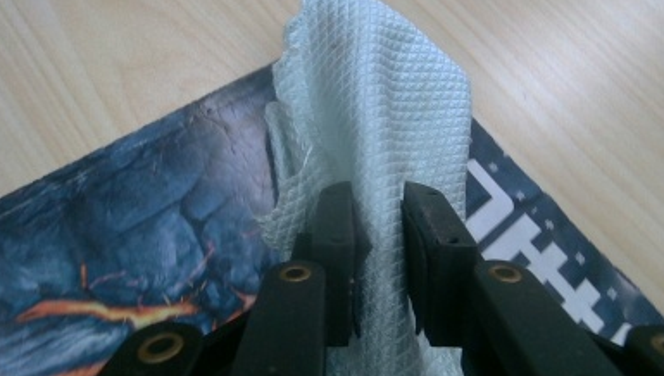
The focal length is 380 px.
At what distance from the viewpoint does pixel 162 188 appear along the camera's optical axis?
111 millimetres

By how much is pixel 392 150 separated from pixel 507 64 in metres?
0.102

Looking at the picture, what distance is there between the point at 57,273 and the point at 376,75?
0.319 ft

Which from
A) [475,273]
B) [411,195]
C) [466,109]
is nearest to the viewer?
[475,273]

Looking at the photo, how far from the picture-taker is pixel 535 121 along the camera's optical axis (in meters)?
0.153

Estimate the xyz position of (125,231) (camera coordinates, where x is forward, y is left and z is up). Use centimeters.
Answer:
(10.5, 5.7, -1.2)

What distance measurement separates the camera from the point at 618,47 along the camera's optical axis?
0.178 meters

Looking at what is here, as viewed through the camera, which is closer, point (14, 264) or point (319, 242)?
point (319, 242)

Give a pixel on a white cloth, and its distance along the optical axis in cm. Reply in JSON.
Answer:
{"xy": [383, 112], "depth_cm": 9.5}

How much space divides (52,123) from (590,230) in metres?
0.192

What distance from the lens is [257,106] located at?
0.399ft

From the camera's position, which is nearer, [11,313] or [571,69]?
[11,313]

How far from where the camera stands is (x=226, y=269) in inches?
4.15

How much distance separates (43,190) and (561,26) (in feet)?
0.716

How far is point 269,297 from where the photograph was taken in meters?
0.061

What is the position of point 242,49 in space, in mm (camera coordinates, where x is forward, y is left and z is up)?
(143, 34, 52)

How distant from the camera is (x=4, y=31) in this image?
131 millimetres

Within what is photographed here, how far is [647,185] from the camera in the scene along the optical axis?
0.496ft
